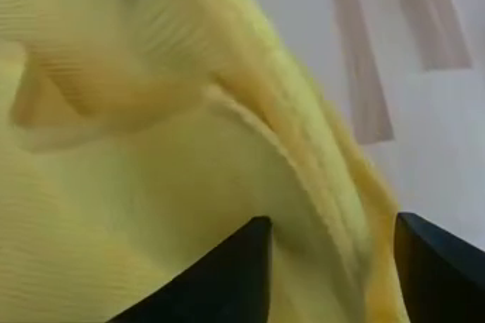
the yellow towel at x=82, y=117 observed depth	140 mm
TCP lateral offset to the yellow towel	74 mm to the left
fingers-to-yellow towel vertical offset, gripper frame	19 mm up
